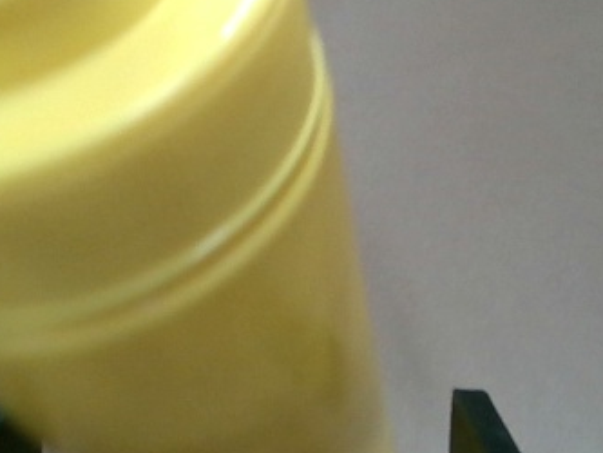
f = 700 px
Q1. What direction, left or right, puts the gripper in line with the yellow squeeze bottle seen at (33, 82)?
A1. Left

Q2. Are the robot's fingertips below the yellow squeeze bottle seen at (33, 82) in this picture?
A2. Yes

